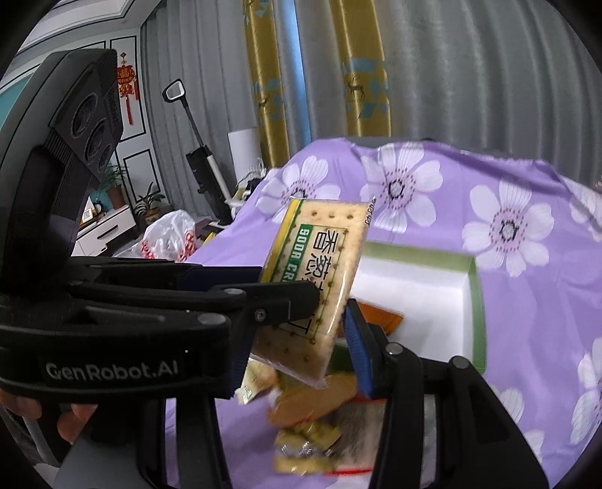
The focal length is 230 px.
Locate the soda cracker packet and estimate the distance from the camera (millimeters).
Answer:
(320, 270), 118 millimeters

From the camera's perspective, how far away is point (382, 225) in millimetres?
568

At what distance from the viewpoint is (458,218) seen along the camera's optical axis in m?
0.431

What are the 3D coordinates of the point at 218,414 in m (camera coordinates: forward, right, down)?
(0.200, -0.096, 0.193)

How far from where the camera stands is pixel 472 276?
26.3 cm

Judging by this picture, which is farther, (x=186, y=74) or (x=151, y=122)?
(x=151, y=122)

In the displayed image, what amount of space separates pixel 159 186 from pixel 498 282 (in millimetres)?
2631

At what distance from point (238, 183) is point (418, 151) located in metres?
0.962

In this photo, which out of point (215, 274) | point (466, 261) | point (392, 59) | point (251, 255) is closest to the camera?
point (215, 274)

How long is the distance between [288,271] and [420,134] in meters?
0.927

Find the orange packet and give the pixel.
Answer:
(380,320)

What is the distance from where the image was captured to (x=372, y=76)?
2.440 ft

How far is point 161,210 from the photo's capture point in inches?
79.08

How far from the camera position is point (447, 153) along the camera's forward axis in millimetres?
422

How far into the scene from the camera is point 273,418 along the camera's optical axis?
0.503 ft

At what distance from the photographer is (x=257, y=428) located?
7.36 inches

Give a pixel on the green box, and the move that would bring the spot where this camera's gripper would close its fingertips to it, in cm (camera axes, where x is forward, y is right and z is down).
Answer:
[475,312], offset (8.6, 21.1, 4.6)

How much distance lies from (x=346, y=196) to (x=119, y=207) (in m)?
2.074

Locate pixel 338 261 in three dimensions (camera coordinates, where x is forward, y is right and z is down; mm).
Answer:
(117, 18, 8)

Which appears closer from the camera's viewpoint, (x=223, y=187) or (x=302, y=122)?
(x=302, y=122)
